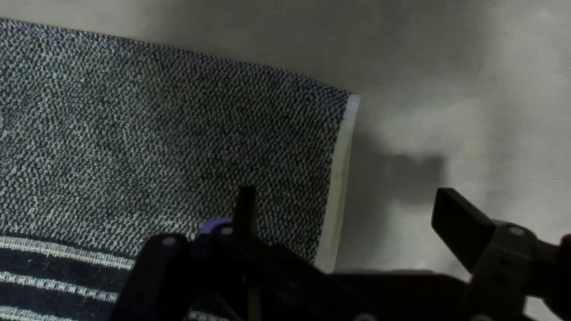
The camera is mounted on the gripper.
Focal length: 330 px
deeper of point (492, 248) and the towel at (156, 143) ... towel at (156, 143)
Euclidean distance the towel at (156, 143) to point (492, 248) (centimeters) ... 17.6
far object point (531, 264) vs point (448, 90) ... point (448, 90)
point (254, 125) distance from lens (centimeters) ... 20.3
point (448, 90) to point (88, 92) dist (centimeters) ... 22.9
